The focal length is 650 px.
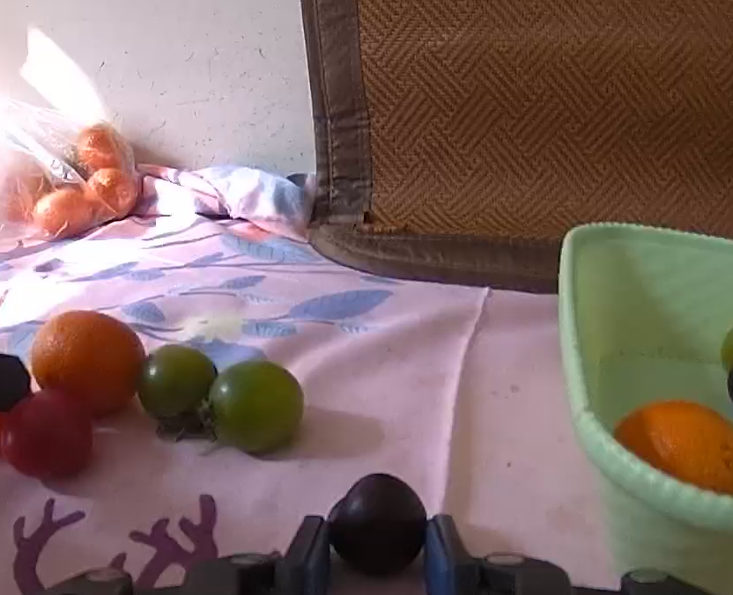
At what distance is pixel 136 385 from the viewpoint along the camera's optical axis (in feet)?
0.684

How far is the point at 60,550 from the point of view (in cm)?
15.8

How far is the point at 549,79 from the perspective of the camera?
1.177 feet

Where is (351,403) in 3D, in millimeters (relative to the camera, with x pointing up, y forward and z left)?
(-36, 223, 5)

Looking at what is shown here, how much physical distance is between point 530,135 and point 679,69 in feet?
0.328

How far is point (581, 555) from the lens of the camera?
6.29 inches

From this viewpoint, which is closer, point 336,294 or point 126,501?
point 126,501

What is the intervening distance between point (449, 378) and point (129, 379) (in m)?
0.113

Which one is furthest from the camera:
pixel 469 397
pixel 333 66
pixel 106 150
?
pixel 106 150

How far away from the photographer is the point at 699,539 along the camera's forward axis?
0.113 metres

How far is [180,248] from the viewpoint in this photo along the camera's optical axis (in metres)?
0.373

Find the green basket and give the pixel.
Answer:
[671, 561]

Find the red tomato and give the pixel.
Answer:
(48, 433)

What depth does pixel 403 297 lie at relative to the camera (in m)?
0.308

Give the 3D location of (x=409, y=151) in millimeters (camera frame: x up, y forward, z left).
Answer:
(92, 407, -26)

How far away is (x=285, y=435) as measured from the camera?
198 millimetres

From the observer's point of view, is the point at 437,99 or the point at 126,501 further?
the point at 437,99

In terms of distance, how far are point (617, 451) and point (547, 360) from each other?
5.43 inches

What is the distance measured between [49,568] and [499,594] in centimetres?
12.5

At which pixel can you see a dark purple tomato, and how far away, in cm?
(378,525), 12.9 cm
